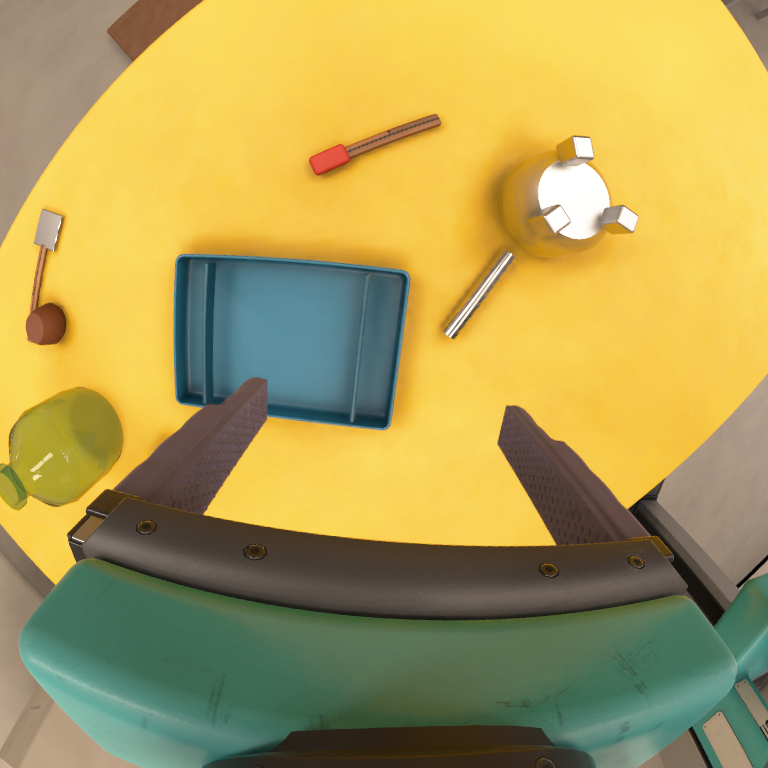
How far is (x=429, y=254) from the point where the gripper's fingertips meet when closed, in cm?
19.9

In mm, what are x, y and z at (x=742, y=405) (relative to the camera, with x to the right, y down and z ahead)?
(1664, 100, 1271)

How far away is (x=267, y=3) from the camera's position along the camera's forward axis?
25.7 cm

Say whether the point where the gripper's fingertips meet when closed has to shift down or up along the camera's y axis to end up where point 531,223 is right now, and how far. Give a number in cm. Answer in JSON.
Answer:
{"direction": "up", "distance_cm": 14.1}

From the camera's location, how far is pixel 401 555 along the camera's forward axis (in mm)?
72

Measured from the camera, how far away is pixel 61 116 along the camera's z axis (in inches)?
34.79

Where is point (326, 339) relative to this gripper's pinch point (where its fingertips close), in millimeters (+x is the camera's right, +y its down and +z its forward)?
(-56, -58, 159)

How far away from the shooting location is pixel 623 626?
0.052m

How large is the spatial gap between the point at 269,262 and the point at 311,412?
0.151m

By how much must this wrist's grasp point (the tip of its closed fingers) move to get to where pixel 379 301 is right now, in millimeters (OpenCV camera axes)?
(-5, -92, 148)

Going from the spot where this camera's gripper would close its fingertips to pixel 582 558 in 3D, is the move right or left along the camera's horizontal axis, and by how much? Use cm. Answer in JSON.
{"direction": "right", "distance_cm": 4.3}

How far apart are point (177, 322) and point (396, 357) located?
21.4 centimetres

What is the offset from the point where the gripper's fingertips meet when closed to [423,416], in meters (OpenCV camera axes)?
(0.039, 0.018, 0.187)

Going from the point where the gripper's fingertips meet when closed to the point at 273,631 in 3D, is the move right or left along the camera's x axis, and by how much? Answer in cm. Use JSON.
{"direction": "left", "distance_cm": 1.8}

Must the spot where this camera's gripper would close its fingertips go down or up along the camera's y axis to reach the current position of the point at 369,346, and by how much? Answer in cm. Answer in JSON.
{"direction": "up", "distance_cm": 5.1}

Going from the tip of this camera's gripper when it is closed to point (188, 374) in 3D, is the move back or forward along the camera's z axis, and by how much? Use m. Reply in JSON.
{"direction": "forward", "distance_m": 0.166}

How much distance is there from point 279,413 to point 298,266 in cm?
14.1

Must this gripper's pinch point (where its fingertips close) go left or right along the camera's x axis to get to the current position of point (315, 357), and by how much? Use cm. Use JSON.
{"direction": "left", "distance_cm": 6.7}

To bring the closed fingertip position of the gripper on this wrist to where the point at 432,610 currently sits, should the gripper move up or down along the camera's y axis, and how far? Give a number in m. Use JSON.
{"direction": "down", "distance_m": 0.023}

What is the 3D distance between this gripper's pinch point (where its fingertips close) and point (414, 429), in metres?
0.197
